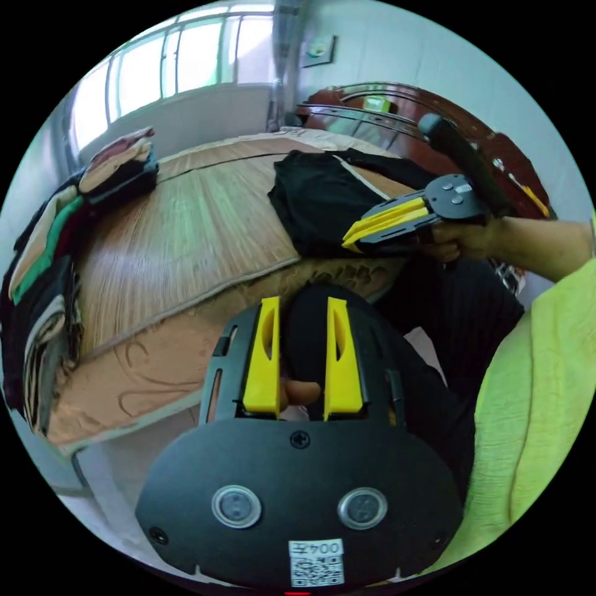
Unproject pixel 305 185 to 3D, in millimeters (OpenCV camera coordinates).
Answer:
(12, -340, 437)

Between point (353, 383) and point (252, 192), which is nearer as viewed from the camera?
point (353, 383)

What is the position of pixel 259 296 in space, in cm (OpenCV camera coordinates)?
(-6.8, -1.3, 27.9)

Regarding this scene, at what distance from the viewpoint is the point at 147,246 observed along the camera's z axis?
1.023 ft

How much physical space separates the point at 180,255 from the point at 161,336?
167 mm

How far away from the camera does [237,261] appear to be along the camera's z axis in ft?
0.949

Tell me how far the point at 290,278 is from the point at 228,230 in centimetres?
18.6

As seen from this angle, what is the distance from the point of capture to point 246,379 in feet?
0.230

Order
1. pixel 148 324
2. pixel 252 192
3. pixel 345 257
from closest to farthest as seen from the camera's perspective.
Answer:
1. pixel 148 324
2. pixel 345 257
3. pixel 252 192

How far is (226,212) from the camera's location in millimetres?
384

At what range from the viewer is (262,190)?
0.458m

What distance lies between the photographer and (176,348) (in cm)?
24.0

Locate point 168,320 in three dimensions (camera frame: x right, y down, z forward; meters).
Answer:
(-0.207, 0.025, 0.227)

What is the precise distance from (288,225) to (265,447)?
0.344 meters

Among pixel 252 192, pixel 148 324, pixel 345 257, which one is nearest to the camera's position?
pixel 148 324

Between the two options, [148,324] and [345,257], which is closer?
[148,324]

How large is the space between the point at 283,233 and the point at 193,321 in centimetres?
23.3

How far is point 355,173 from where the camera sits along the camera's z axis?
498 mm

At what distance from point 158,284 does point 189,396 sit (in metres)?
0.239

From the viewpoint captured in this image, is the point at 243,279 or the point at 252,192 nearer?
the point at 243,279

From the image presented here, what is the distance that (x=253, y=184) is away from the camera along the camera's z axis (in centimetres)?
48.6

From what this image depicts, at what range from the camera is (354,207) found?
1.265 feet

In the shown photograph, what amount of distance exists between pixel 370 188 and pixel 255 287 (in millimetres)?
470
